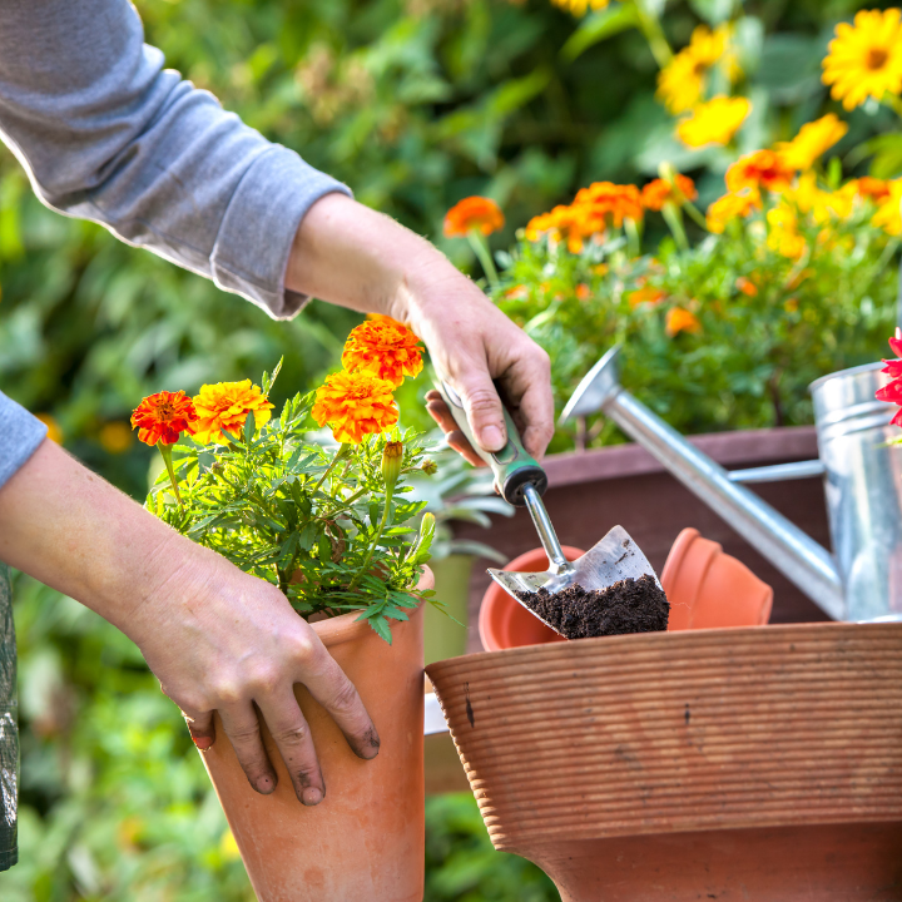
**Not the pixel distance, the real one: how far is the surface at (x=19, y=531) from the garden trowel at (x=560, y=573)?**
Approximately 0.34 m

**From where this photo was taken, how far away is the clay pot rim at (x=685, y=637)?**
Approximately 0.92 m

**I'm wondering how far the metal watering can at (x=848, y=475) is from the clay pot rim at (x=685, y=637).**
Approximately 0.47 m

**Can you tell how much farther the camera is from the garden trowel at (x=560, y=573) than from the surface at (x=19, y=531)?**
Approximately 0.19 m

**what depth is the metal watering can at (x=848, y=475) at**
Approximately 1.36 m

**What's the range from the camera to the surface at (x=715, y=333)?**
Approximately 1.69 m

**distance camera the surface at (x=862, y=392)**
Approximately 1.32 m

